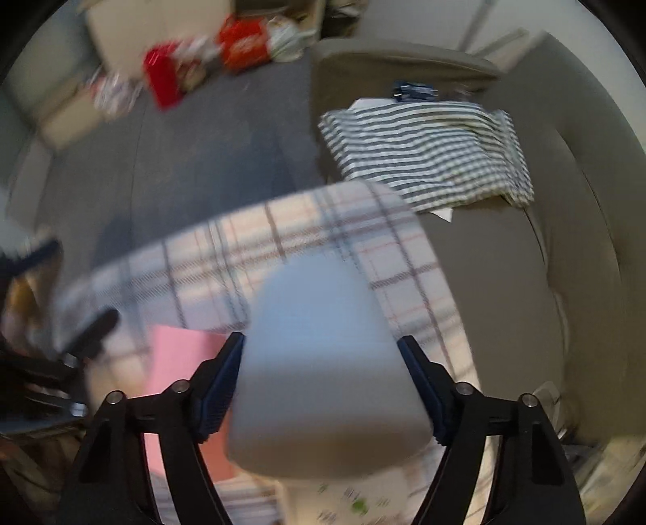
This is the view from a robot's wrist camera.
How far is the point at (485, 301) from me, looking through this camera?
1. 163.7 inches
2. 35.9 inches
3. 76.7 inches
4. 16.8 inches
4
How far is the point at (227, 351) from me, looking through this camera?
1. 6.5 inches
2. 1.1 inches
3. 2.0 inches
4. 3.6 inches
4
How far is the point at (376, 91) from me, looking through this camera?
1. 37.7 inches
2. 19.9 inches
2
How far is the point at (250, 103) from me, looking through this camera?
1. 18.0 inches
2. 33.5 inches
2
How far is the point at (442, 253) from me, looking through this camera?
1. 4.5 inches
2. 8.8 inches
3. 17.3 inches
3
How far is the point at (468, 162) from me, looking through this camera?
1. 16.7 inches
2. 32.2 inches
1
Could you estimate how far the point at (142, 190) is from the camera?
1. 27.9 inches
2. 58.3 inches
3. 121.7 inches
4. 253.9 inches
1
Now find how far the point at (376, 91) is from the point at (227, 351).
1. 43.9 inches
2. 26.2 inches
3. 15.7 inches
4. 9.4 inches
2
